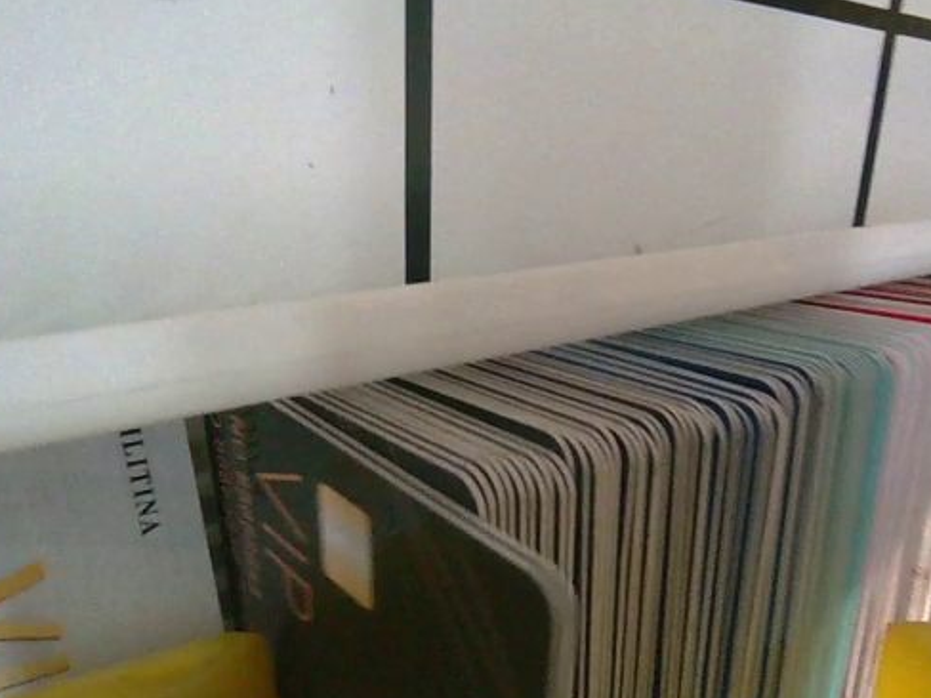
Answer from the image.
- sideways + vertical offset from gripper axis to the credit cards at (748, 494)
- The offset is 2 centimeters right and 3 centimeters up.
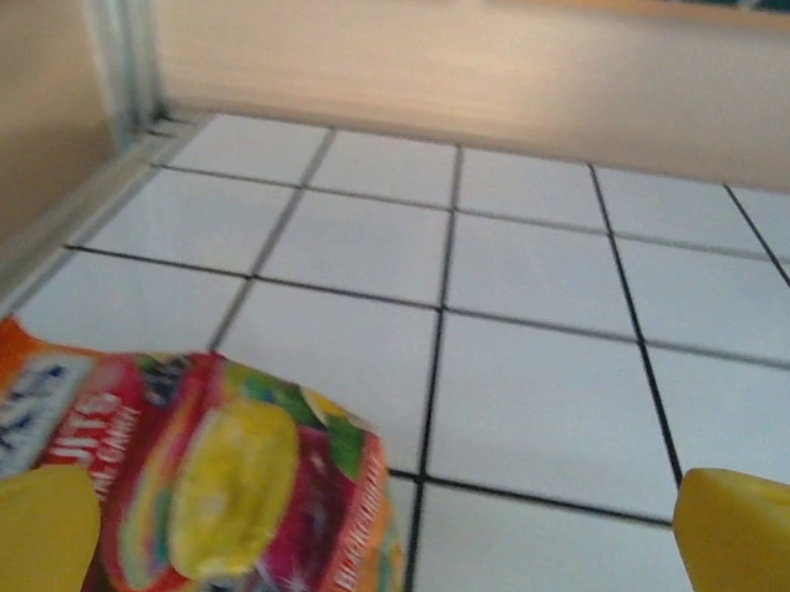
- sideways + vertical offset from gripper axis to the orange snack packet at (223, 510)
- The offset is 4 centimeters left and 5 centimeters down.
